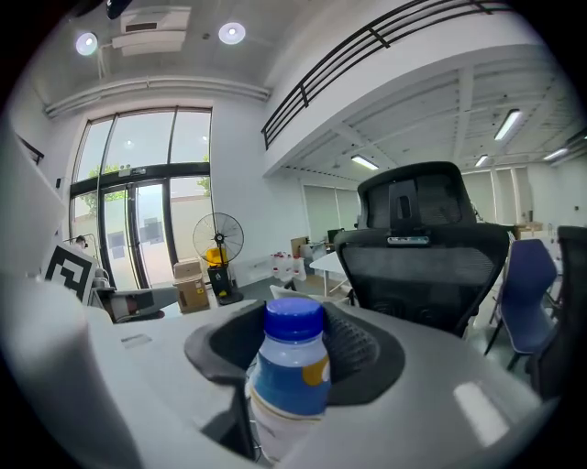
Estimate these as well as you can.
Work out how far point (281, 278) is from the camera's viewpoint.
About 2.75 meters.
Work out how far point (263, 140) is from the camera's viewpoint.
About 3.22 meters.
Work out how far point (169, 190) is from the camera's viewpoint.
About 2.25 meters.
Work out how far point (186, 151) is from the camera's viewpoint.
About 2.38 meters.
